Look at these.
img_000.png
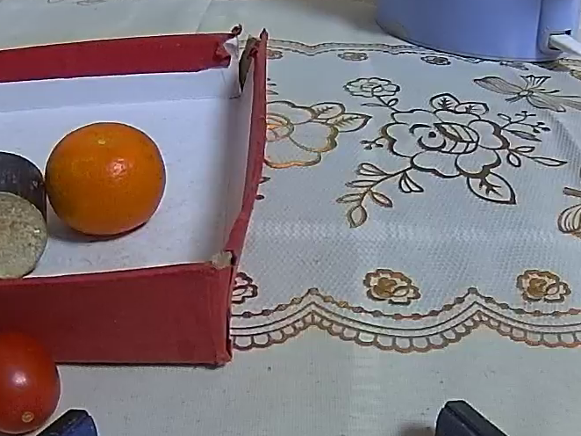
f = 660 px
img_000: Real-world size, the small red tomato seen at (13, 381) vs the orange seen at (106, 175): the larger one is the orange.
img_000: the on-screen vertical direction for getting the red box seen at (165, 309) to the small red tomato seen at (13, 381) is down
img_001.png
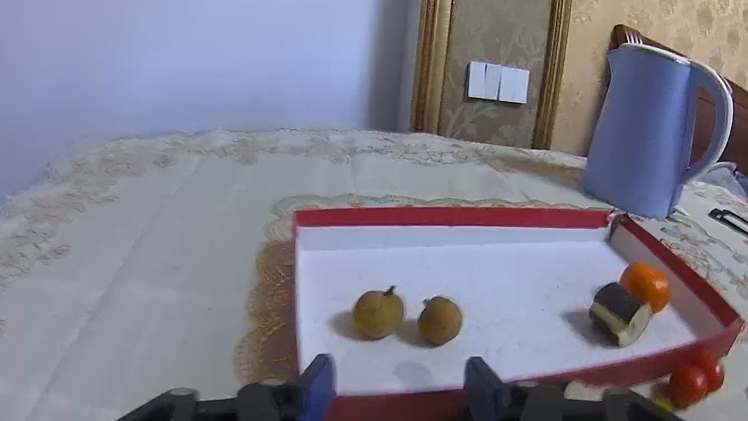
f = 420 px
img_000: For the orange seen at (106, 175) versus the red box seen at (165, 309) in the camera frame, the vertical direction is up.
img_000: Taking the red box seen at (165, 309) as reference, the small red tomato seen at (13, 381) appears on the left side in the photo.
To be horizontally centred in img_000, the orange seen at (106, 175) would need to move right.
